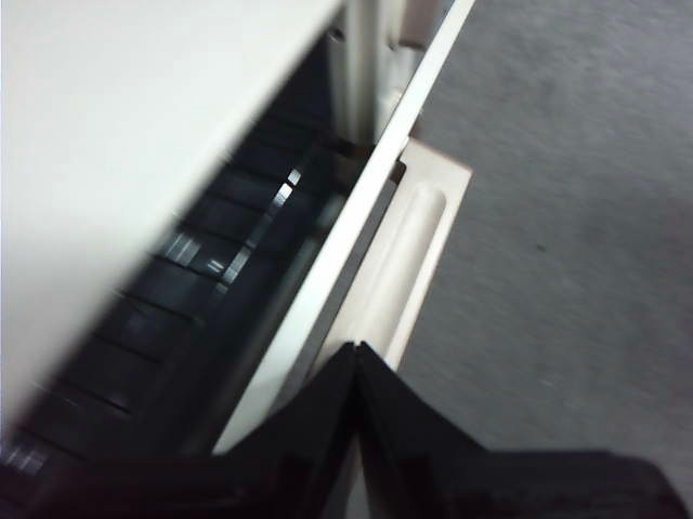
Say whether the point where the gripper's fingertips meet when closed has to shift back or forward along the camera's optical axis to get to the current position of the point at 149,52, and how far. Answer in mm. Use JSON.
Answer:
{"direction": "forward", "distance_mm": 34}

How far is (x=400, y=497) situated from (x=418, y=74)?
112 mm

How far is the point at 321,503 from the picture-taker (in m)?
0.082

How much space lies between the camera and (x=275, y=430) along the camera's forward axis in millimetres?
86

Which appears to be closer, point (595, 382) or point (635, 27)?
point (595, 382)

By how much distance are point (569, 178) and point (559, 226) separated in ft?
0.154

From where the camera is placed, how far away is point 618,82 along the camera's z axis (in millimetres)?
432

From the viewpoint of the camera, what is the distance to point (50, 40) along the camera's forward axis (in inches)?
6.29

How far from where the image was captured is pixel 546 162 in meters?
0.390

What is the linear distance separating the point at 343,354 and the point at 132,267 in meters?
0.062

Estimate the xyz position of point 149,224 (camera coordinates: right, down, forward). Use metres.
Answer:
(-0.057, -0.010, 0.138)

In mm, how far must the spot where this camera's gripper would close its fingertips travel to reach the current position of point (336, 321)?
15

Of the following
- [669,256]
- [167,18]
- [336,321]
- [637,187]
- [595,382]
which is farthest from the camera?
[637,187]

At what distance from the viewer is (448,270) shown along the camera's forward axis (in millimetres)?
343

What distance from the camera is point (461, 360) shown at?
31.1 centimetres

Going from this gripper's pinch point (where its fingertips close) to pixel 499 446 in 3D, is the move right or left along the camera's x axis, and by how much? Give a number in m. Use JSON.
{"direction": "right", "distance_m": 0.083}

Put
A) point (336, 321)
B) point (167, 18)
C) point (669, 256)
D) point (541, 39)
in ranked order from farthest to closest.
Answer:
point (541, 39) → point (669, 256) → point (167, 18) → point (336, 321)

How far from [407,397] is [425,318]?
231 mm

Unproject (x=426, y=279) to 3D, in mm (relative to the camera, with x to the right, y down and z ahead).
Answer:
(19, 5, 128)

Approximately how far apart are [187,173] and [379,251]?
6.1 centimetres

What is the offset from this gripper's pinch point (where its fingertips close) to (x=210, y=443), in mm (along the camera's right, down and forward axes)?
(-53, 37, 55)

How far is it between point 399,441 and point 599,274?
305 mm

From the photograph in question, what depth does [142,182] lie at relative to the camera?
14.0 centimetres

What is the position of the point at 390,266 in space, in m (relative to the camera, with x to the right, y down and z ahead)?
(0.009, 0.002, 0.128)

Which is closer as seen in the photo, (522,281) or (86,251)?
(86,251)

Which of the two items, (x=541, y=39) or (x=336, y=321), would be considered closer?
(x=336, y=321)

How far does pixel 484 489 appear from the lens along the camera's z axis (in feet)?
0.172
